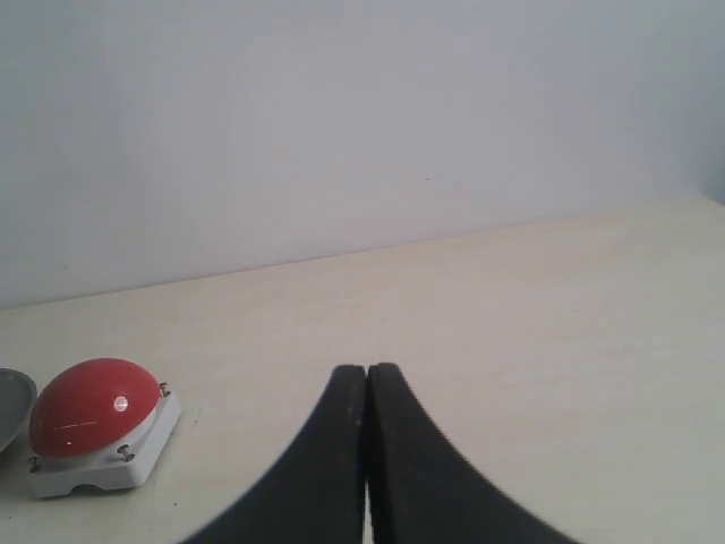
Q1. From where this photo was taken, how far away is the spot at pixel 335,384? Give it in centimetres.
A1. around 10.5 cm

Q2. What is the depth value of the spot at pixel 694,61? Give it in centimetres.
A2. around 61.4 cm

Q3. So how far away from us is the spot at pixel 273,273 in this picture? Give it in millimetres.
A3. around 684 mm

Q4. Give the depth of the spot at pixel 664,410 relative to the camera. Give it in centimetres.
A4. around 38.9 cm

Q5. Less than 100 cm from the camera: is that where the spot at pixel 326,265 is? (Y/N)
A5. Y

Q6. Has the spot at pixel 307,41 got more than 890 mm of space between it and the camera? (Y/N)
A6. N

